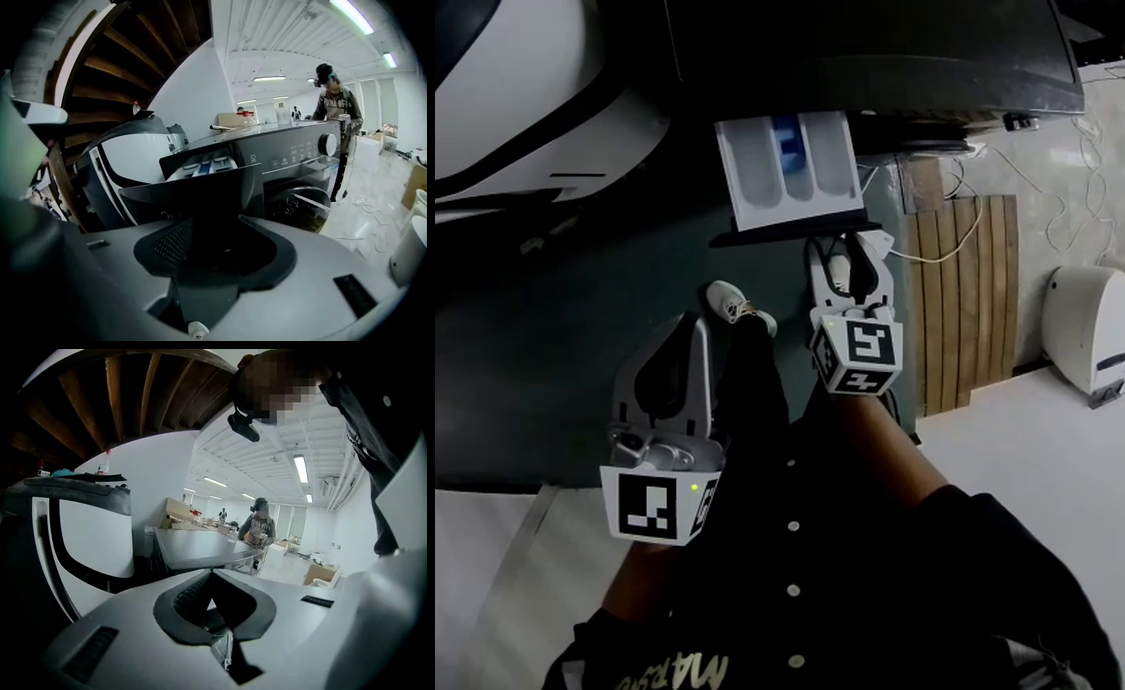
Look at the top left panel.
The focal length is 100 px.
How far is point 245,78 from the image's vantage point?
2737 mm

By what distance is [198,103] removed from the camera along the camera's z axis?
4.636ft

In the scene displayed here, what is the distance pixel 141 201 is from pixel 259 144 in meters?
0.232

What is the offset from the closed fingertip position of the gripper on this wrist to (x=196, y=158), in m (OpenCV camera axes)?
(-0.029, -0.072, 0.105)

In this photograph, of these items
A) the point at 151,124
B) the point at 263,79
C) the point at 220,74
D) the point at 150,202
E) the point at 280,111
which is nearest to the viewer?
the point at 150,202

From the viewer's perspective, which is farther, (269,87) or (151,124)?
(269,87)

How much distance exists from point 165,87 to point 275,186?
190.9 centimetres

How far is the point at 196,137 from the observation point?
161.0 centimetres

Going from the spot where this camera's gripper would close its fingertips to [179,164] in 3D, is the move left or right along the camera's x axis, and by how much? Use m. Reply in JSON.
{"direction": "left", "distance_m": 0.077}

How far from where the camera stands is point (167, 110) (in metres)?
1.408

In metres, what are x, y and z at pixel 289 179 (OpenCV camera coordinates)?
(0.188, 0.029, 0.212)

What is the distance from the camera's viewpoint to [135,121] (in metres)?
0.400

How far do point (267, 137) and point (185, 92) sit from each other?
167.9cm

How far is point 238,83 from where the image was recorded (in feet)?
10.170

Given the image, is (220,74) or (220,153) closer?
(220,153)

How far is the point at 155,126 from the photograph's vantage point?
1.615 feet

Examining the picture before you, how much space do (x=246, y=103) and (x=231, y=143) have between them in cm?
592.8

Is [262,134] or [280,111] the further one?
[280,111]

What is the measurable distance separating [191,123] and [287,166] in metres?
1.584

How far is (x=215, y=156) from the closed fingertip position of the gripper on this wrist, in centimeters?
11.5

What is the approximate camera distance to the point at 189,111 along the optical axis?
1.442 meters

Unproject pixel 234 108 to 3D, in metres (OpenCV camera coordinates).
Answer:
(0.356, -1.006, 1.527)

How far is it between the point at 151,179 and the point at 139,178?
58 millimetres

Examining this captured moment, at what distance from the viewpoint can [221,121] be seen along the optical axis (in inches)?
56.74

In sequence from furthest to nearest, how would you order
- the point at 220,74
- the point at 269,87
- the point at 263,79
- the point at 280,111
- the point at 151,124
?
1. the point at 269,87
2. the point at 263,79
3. the point at 220,74
4. the point at 151,124
5. the point at 280,111

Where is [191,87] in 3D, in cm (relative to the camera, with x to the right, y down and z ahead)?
(-33.4, -125.1, 130.0)
